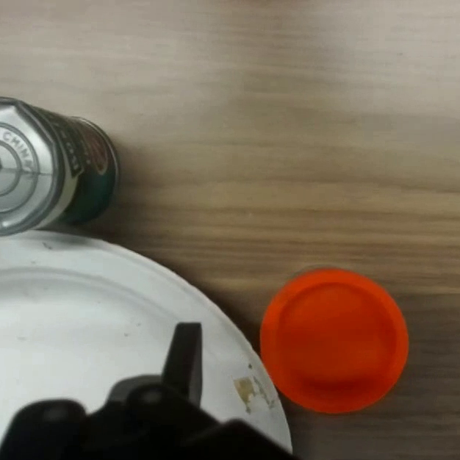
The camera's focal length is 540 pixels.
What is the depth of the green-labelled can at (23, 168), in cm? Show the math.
True size: about 4.2 cm
Opposite edges: (12, 98), (33, 228)
Size in pixels = sqrt((33 - 12)^2 + (228 - 98)^2) = 132 px
Distance = focal length * true size / size in pixels = 540 * 4.2 / 132 = 17.2 cm
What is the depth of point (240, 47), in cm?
22.4
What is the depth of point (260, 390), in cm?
22.7
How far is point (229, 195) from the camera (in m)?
0.235
